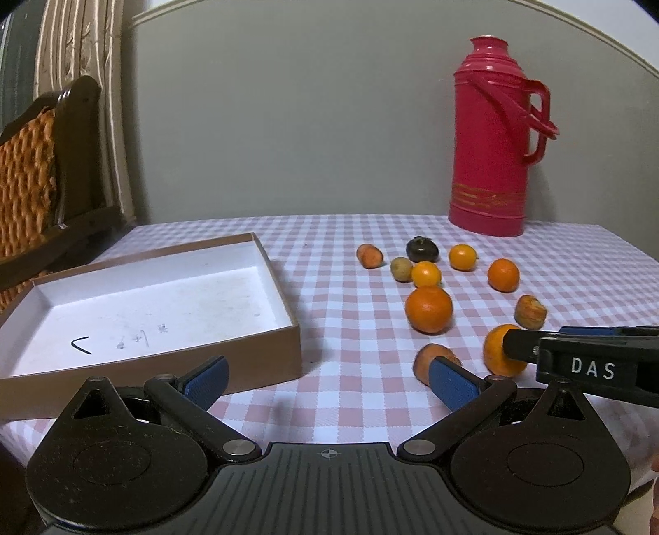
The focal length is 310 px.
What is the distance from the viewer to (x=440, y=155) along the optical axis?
1.827 ft

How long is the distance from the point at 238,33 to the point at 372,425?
706mm

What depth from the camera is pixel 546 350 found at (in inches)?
4.39

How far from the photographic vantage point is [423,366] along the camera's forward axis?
0.19 m

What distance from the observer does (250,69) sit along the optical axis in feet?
1.65

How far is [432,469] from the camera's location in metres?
0.05

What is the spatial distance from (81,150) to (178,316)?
0.55m

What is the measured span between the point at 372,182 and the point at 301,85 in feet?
0.81

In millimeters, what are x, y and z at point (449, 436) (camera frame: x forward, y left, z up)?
(64, -29, -37)

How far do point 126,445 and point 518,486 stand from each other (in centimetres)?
8.4

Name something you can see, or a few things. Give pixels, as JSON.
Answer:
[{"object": "cardboard box", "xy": [231, 362]}, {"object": "small carrot-like stub", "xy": [434, 352]}]

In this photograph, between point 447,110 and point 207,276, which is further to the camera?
point 447,110

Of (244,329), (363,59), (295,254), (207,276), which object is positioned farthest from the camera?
(363,59)

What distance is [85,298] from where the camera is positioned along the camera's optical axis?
12.10 inches

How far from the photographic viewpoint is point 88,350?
224 mm

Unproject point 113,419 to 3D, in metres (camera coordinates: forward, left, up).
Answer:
(0.060, 0.057, -0.036)

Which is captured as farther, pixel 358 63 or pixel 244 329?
pixel 358 63

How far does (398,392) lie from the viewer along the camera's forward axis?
197mm
